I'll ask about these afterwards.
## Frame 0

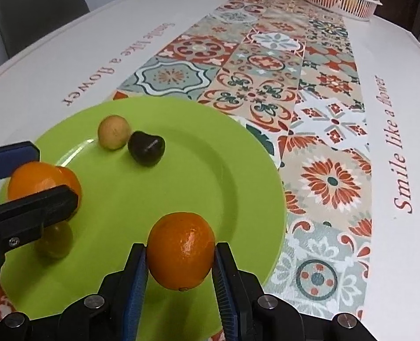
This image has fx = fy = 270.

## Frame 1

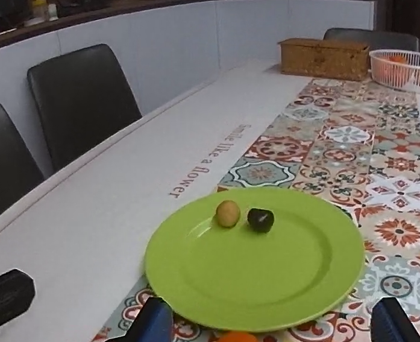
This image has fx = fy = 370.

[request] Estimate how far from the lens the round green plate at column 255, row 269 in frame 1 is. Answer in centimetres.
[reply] Around 35.1 cm.
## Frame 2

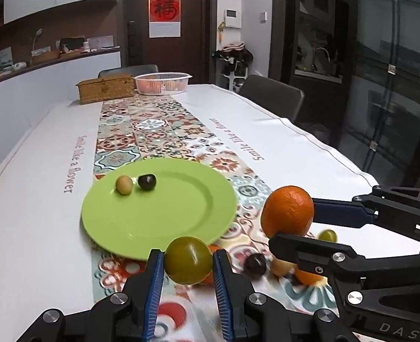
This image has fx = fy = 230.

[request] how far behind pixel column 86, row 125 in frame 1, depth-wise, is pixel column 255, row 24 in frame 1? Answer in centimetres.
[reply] Around 84.3 cm.
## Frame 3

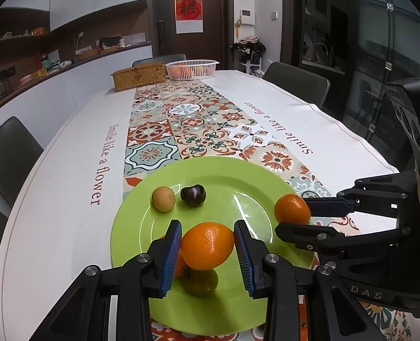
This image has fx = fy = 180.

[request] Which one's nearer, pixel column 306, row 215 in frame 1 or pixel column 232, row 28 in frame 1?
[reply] Pixel column 306, row 215 in frame 1.
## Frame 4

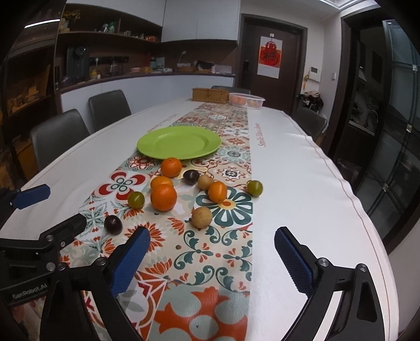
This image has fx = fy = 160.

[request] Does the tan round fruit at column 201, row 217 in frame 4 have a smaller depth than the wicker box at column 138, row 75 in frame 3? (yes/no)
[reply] Yes.
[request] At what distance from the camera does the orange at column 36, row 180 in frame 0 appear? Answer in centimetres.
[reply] Around 11.8 cm.
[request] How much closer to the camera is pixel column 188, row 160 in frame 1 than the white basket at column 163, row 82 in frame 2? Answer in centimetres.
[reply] 32.0 cm.
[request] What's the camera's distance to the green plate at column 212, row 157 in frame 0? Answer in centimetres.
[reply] Around 21.5 cm.
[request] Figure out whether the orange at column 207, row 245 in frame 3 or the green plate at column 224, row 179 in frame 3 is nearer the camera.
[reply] The orange.
